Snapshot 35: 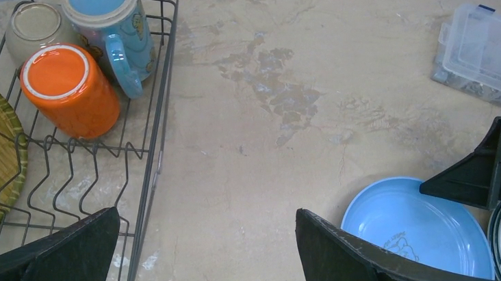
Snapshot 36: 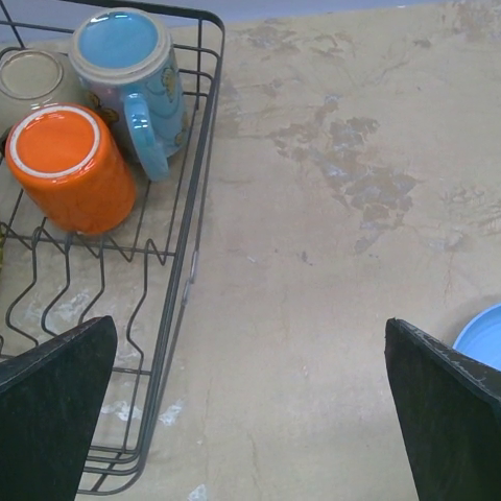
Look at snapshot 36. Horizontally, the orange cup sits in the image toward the left.
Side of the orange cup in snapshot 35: left.
